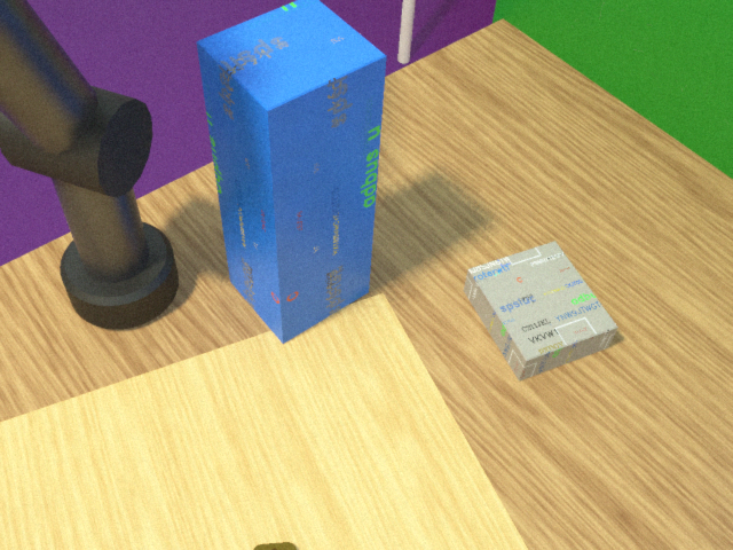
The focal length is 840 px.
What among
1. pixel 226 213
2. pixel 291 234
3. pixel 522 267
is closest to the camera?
pixel 291 234

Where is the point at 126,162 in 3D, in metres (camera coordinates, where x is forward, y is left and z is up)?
(0.469, 0.135, 0.063)

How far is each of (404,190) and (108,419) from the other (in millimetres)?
280

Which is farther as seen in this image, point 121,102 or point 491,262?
point 491,262

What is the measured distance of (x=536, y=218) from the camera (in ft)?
2.10

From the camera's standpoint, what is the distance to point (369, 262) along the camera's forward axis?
56.1 centimetres

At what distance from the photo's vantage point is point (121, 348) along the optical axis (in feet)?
1.82

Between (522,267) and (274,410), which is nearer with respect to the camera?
(274,410)

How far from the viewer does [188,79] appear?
192.4 cm

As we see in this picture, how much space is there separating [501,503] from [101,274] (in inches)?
11.34

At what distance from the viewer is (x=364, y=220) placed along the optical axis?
1.710 ft

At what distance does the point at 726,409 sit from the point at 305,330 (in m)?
0.28

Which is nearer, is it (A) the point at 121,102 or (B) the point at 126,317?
(A) the point at 121,102

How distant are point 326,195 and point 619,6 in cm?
35.4

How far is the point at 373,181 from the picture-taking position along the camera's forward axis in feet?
1.64

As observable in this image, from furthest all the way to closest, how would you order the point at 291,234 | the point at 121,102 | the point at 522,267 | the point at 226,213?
the point at 522,267
the point at 226,213
the point at 291,234
the point at 121,102

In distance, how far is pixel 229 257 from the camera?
1.844 feet

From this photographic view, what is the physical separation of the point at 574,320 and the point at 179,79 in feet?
5.12

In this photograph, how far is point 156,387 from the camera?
21.08 inches

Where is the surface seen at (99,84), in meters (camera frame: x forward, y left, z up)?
(1.901, 0.609, 0.434)

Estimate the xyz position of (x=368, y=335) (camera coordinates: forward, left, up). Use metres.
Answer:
(0.567, -0.001, -0.041)

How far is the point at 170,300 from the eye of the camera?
570 millimetres

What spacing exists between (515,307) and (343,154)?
171mm
